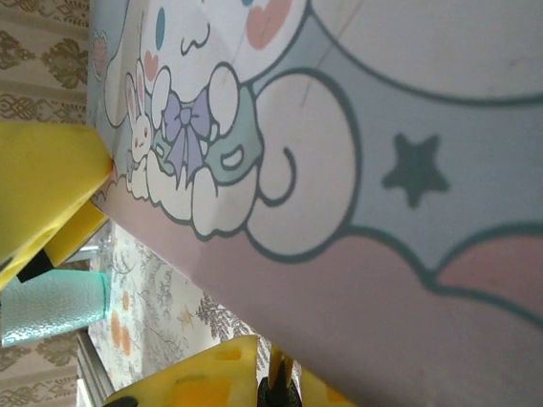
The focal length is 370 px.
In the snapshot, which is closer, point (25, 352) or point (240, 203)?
point (240, 203)

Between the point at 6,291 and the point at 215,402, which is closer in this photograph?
the point at 215,402

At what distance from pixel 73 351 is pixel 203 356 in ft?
2.058

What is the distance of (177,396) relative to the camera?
0.233 feet

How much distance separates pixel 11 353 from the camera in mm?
540

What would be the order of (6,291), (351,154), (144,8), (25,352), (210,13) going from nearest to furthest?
(351,154), (210,13), (144,8), (6,291), (25,352)

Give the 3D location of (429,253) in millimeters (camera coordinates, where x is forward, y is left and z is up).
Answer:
(30, -13, -4)

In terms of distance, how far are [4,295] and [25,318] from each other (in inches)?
1.16

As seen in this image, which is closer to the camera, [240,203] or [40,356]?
[240,203]

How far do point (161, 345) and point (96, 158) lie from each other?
22.4 cm

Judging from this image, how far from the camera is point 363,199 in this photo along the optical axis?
0.034 meters

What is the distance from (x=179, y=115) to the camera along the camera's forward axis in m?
0.067

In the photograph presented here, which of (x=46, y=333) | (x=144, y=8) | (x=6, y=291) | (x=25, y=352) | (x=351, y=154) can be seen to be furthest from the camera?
(x=25, y=352)

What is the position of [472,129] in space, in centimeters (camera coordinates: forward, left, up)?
(2.8, -1.5, 0.6)

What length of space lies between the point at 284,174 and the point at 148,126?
49 millimetres

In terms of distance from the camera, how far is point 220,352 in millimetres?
80

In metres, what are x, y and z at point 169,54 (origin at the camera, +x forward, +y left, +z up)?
(0.071, 0.019, 0.028)

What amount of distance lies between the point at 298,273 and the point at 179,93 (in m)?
0.043

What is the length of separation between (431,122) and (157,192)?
59mm

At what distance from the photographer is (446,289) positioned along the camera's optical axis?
29 mm

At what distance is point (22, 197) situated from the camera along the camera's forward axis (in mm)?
85

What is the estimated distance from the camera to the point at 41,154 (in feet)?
0.292

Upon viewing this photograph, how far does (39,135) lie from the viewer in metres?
0.089
